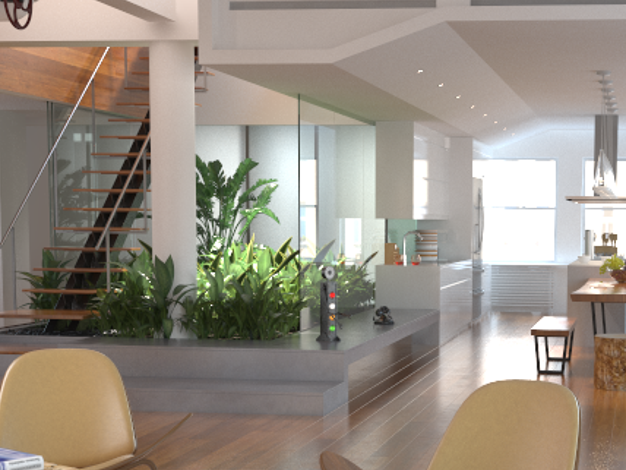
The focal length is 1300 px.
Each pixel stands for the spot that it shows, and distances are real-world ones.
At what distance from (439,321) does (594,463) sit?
6.54m

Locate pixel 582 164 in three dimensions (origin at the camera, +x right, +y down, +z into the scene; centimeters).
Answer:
(374, -99, 1790)

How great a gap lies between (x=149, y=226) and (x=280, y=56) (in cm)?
581

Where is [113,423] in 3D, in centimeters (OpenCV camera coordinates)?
(-80, 76, 530)

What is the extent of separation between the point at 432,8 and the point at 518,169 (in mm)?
9968

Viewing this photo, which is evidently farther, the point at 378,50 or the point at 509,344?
the point at 509,344

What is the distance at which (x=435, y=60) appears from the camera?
31.5 ft

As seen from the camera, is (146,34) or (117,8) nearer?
(117,8)

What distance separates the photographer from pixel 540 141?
1798 centimetres

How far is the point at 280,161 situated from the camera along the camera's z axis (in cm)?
1429

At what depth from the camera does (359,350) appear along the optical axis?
31.1ft

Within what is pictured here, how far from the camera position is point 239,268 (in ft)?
35.6

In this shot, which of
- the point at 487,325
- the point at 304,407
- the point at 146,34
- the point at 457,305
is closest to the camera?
the point at 304,407

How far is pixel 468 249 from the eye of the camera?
51.3ft

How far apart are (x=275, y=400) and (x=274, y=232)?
5.91m

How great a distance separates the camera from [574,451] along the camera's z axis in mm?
4065

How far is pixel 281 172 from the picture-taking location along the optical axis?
14.3 m

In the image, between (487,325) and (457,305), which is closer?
(457,305)

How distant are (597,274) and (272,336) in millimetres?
4167

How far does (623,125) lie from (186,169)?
838 cm

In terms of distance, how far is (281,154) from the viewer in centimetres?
1429

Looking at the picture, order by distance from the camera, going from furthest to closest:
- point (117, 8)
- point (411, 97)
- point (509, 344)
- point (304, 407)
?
1. point (509, 344)
2. point (411, 97)
3. point (117, 8)
4. point (304, 407)

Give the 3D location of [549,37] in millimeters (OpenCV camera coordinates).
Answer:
(1614, -1350, 8903)
